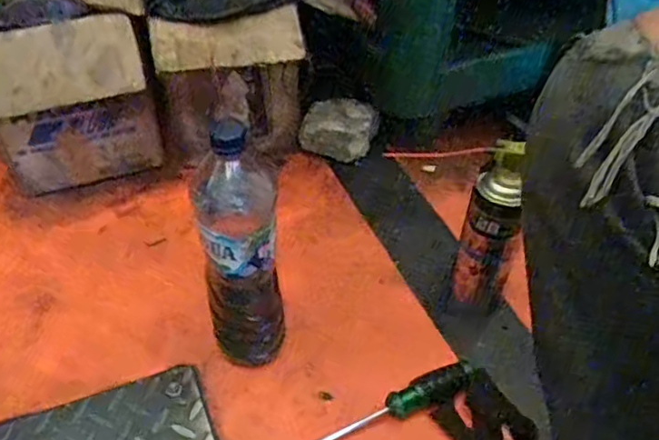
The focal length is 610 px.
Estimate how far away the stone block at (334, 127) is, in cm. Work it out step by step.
Endpoints: (298, 131), (377, 131)
True span ≈ 12.3 cm
Span in pixels = 377 - 298 = 79 px
Depth = focal length · true span / span in pixels = 610 · 12.3 / 79 = 95.0 cm
